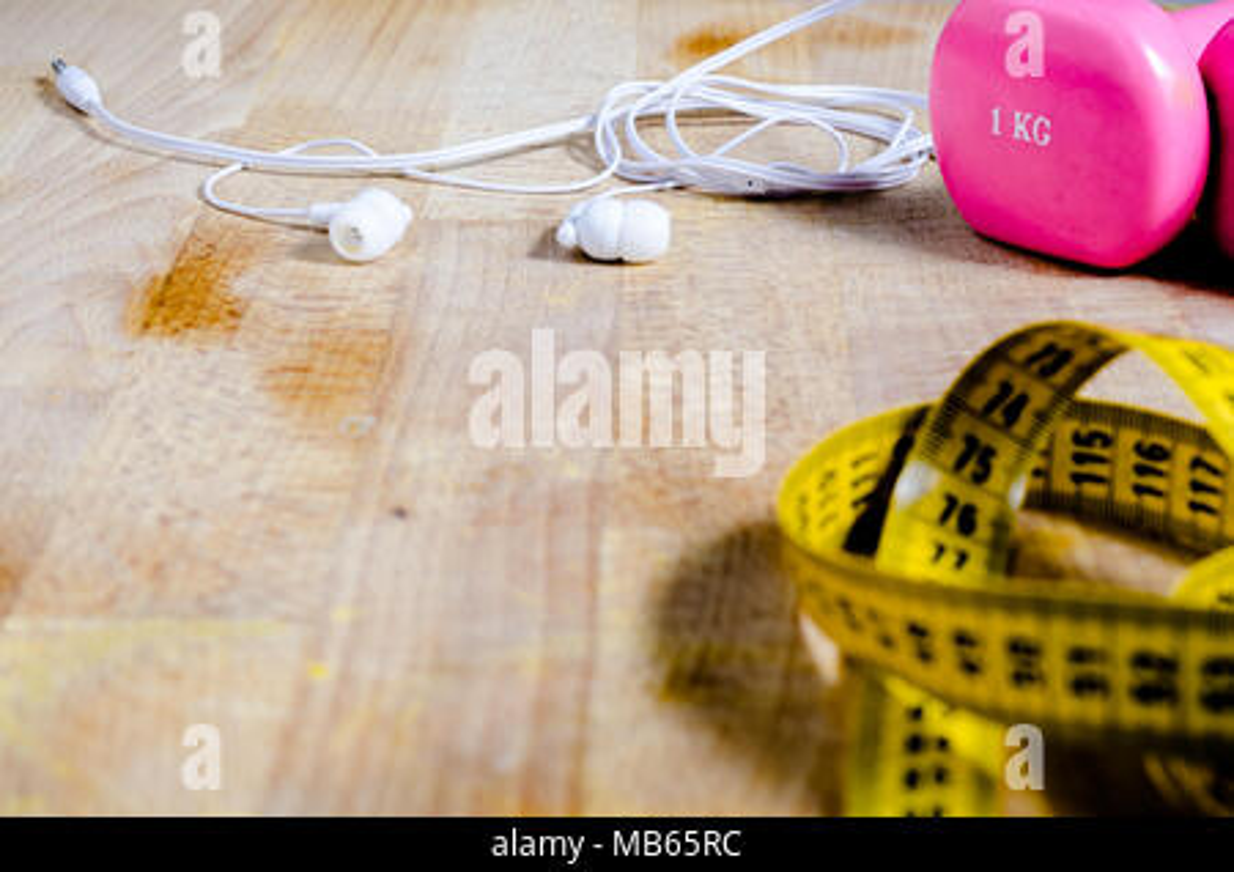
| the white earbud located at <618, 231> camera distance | 17in |
